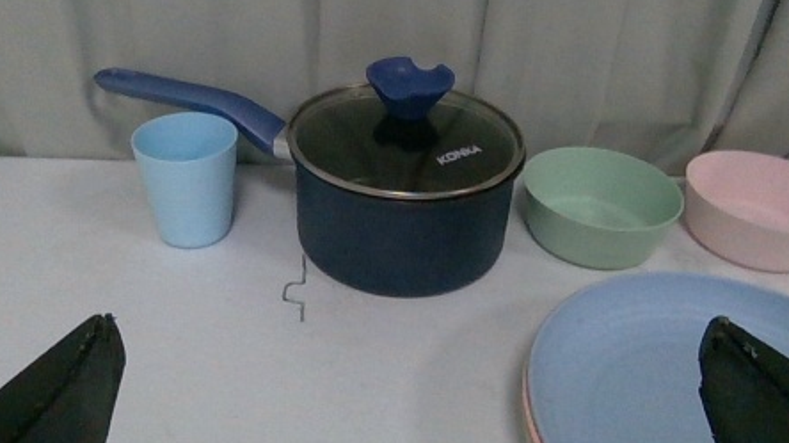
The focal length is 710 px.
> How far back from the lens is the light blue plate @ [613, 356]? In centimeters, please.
44.2 centimeters
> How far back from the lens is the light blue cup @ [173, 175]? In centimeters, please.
49.7 centimeters
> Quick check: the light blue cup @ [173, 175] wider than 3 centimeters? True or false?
true
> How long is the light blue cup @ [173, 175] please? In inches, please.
4.1 inches
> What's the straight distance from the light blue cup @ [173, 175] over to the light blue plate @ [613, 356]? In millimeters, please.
314 millimeters
